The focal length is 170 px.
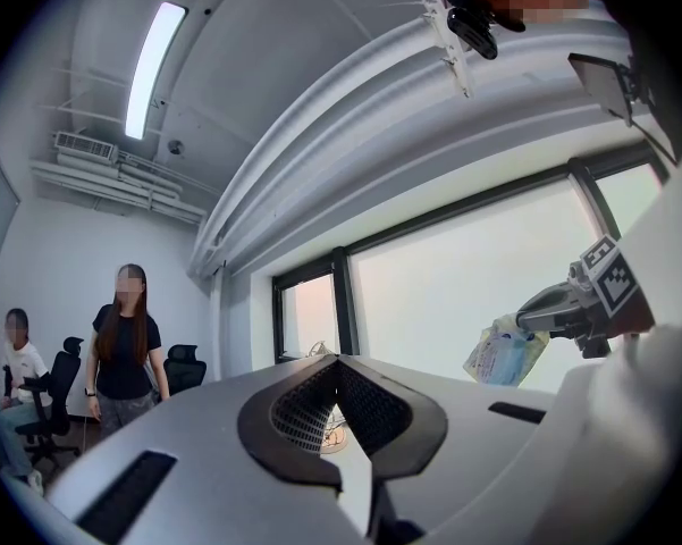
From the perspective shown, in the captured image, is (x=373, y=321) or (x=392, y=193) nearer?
(x=392, y=193)

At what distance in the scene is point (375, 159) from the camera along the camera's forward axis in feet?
2.779

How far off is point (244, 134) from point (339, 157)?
1.645 m

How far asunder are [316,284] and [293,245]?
43.4cm

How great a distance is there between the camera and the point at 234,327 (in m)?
1.745

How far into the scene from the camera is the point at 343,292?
3.965 feet

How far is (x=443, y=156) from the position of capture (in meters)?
0.676

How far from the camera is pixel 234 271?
2012 mm

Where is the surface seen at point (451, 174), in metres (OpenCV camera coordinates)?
(0.508, -0.450, 0.653)

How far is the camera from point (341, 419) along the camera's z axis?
672 mm

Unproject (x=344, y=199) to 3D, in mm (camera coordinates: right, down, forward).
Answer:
(23, -459, 1025)

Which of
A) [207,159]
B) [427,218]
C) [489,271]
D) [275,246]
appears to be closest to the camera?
[489,271]

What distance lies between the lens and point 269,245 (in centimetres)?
149.0

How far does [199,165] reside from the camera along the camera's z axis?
1640mm

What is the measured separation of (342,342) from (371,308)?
1.032ft

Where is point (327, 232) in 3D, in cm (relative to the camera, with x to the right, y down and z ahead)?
(-8.5, -25.3, 105.7)

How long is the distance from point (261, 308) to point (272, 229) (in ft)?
2.646

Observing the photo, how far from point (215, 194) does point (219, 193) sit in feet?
0.234

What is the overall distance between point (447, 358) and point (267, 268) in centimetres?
156.9

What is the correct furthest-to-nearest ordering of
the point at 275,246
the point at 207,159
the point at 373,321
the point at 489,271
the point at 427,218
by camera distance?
the point at 207,159
the point at 275,246
the point at 373,321
the point at 427,218
the point at 489,271

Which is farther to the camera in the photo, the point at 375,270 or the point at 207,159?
the point at 207,159

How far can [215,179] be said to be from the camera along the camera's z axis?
1.929 m

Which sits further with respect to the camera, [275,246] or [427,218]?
[275,246]
